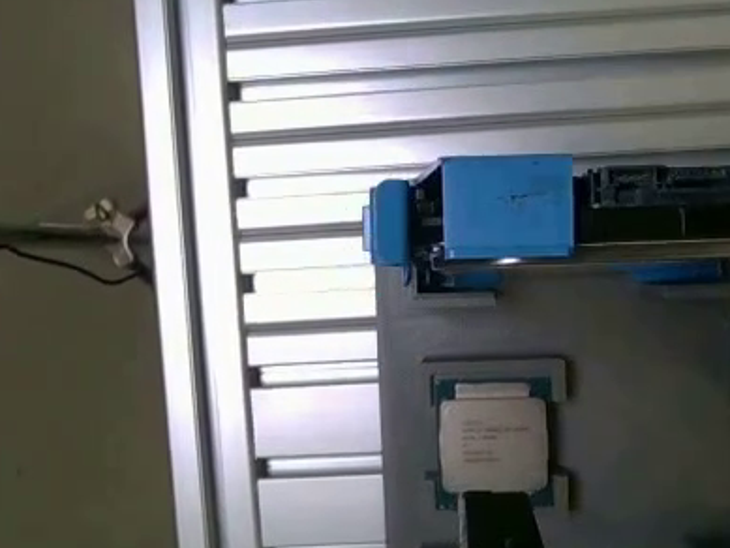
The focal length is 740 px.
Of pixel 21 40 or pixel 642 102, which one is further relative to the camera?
pixel 21 40

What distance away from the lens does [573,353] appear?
291 mm

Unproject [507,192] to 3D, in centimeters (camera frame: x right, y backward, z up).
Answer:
(2.8, -14.4, 1.6)

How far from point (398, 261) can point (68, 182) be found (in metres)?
1.172

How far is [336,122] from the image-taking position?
310mm

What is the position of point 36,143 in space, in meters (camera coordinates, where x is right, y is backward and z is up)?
(-0.511, -1.217, 0.203)

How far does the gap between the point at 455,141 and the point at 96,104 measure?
3.351ft

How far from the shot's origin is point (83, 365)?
3.954 feet

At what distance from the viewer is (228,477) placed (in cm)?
31.8

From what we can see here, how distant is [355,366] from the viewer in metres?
0.310

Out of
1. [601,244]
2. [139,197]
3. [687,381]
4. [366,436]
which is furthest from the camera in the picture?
[139,197]

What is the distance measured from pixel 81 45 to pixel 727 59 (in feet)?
3.651

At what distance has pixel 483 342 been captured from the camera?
0.296m

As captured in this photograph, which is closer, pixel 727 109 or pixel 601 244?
pixel 601 244

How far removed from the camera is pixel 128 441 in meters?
1.195

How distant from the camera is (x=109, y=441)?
3.939 ft

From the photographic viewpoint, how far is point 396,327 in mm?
301

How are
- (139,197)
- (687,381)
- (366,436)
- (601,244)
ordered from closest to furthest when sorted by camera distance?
(601,244) < (687,381) < (366,436) < (139,197)

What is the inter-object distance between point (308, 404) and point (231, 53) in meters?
0.149

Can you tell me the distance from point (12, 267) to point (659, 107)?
1.152m

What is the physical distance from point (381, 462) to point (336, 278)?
0.079 m

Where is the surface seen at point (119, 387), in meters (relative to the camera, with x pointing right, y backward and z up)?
(-0.384, -1.195, -0.180)

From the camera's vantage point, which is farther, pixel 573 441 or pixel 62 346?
pixel 62 346
